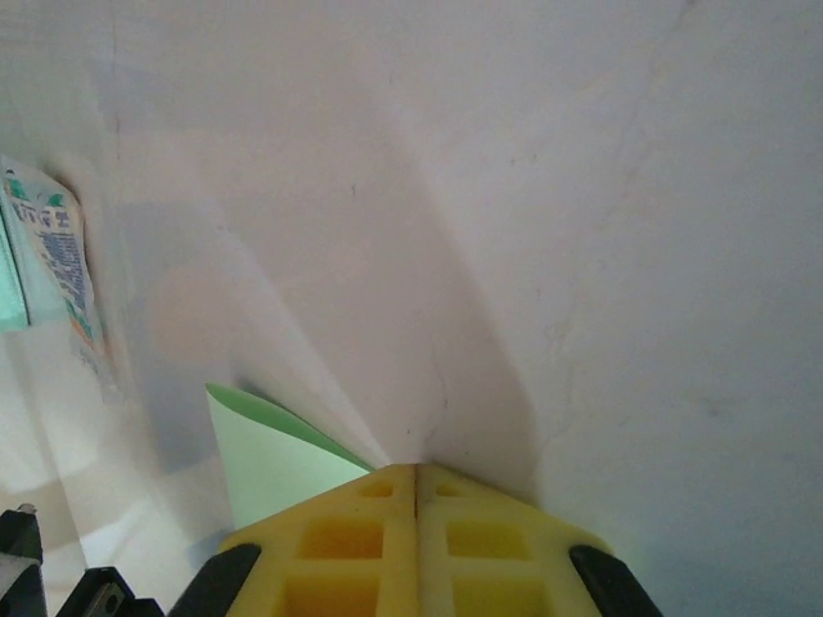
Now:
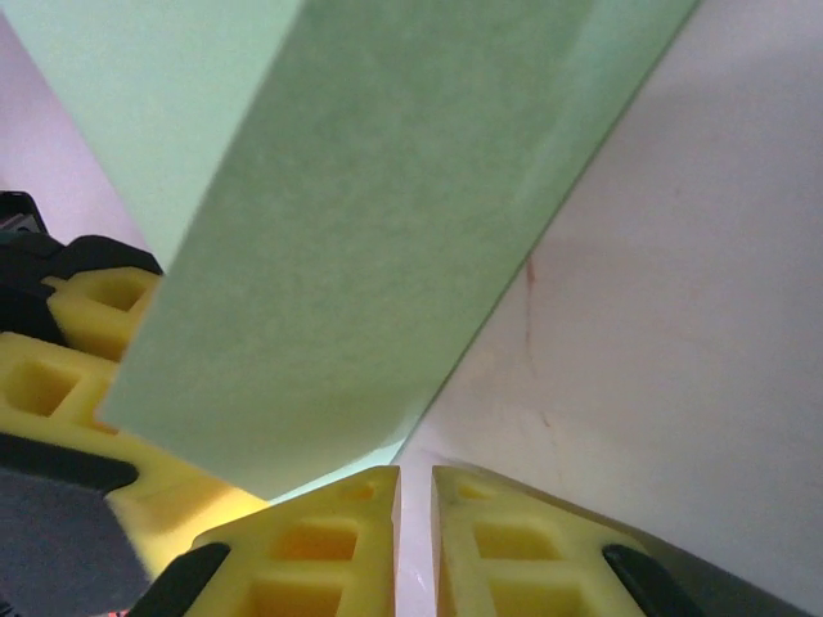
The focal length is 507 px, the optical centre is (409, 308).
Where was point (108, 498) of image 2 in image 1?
out of view
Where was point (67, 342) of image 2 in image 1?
out of view
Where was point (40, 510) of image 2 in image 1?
out of view
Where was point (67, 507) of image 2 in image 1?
out of view
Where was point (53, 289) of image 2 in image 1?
out of view
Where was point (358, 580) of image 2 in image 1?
on the gripper
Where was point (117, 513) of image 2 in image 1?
out of view
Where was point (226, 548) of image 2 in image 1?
on the gripper
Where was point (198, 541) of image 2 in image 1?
on the gripper
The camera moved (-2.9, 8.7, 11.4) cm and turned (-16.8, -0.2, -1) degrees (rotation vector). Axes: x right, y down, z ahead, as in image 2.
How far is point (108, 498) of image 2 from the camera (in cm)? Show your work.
In image 1: out of view, so can't triangulate
Depth ~ 7.6 cm
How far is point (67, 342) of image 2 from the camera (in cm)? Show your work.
In image 1: out of view, so can't triangulate
Depth ~ 10.3 cm
